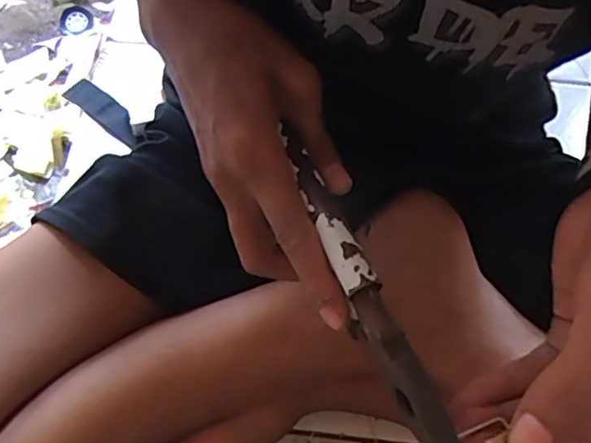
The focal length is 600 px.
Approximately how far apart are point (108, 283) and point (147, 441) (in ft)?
0.35

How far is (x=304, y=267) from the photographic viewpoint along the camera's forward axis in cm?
27.8

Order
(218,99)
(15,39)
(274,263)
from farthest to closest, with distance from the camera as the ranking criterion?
(15,39) → (274,263) → (218,99)

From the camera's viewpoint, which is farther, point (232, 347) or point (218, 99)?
point (232, 347)

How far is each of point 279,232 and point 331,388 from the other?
187 mm

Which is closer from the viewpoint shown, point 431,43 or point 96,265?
point 431,43

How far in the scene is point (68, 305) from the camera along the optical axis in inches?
15.32

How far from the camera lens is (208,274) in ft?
1.44

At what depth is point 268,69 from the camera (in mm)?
296

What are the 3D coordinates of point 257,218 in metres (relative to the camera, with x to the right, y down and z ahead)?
(-0.020, -0.002, 0.313)

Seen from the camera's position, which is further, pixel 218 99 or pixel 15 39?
pixel 15 39

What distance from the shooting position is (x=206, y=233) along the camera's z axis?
1.435 feet

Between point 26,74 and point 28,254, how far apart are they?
1.410ft

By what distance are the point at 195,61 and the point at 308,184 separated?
8.6 cm

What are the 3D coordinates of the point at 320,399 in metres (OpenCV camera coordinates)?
(0.017, 0.127, 0.432)

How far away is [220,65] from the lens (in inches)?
11.56

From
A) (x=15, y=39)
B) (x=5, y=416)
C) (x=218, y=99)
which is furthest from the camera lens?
(x=15, y=39)

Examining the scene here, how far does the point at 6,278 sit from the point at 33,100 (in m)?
0.40

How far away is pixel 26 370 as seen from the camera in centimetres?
37.0

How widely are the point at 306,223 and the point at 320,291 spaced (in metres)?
0.03

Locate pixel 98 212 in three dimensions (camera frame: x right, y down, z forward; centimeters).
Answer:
(-13.6, -0.6, 40.4)

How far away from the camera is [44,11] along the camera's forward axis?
781 millimetres

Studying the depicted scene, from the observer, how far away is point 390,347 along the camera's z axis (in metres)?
0.26
